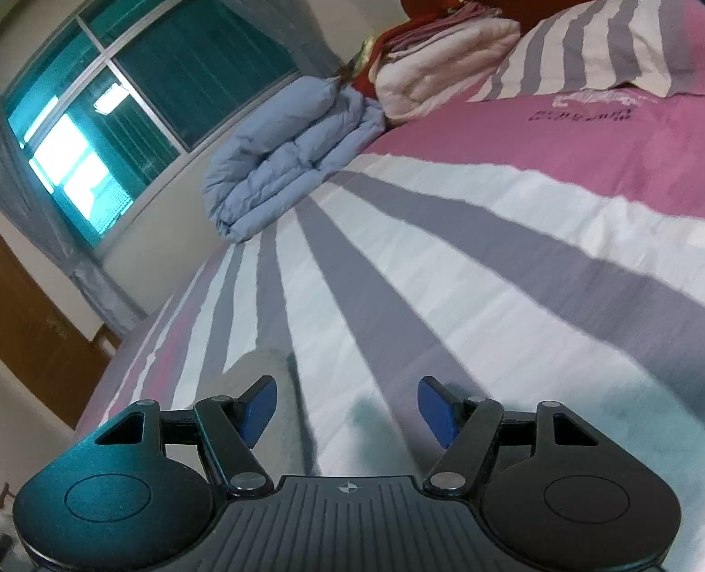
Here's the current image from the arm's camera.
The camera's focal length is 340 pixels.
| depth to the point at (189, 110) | 1.48 meters |
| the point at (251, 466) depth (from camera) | 0.06 meters |
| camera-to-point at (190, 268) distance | 1.69 meters |
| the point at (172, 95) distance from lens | 1.42 meters |
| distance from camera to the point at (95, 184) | 1.43 meters |
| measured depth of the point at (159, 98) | 1.40 meters |
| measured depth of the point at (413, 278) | 0.26 meters |
